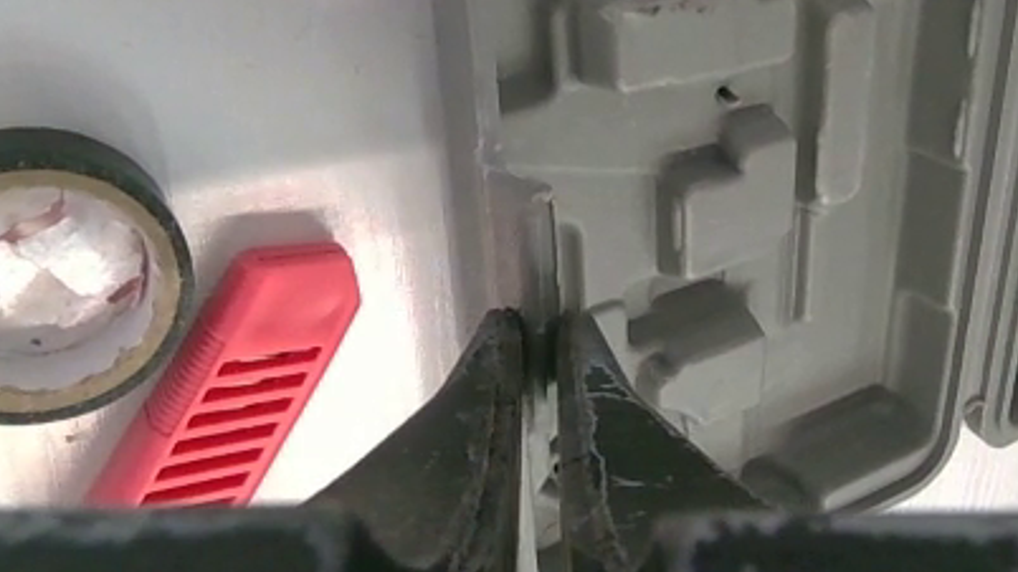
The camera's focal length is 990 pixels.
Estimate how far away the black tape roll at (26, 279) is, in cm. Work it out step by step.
Actual size ≈ 4.3 cm
Opposite edges: (26, 130), (26, 423)
Size in pixels = 423 - 130 = 293 px
Depth = focal length · actual size / size in pixels = 990 · 4.3 / 293 = 14.5 cm
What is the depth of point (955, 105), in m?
0.21
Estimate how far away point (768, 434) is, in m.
0.24
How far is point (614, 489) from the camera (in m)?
0.08
